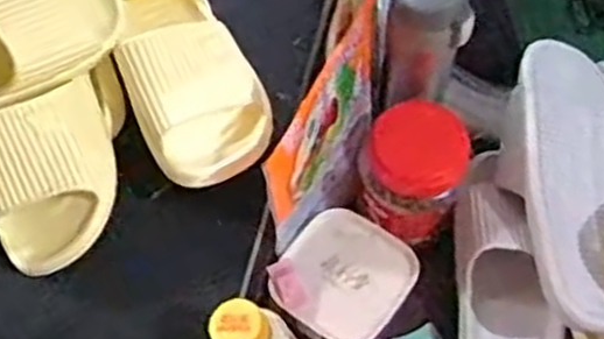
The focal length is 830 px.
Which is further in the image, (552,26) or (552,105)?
(552,26)

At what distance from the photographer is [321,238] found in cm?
73.8

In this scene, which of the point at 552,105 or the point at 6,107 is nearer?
the point at 6,107

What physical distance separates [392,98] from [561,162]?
6.50 inches

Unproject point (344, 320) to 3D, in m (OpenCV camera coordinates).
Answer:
(0.036, 0.130, 0.704)

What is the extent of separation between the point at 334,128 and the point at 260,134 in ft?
0.21

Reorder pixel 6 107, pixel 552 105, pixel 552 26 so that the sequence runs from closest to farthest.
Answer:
pixel 6 107
pixel 552 105
pixel 552 26

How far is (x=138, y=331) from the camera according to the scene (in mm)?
684

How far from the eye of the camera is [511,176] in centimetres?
76.0

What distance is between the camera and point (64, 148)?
658mm

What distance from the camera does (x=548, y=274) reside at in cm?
67.7

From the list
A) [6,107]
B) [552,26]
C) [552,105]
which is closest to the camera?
[6,107]

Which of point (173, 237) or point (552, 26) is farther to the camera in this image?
point (552, 26)

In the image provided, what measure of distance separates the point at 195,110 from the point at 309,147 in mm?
98

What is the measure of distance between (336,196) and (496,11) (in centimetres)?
28.6

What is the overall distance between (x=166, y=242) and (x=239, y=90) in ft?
0.46

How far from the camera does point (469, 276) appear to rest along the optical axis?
73.5 centimetres

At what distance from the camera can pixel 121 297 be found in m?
0.69

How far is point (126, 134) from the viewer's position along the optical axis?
0.70 metres

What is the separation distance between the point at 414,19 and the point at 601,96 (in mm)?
205

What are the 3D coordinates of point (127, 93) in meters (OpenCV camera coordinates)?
(-0.143, -0.062, 0.695)

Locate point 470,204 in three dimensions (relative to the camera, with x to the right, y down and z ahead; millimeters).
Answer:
(154, 32, 751)

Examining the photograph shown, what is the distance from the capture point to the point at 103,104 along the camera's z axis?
0.70 meters
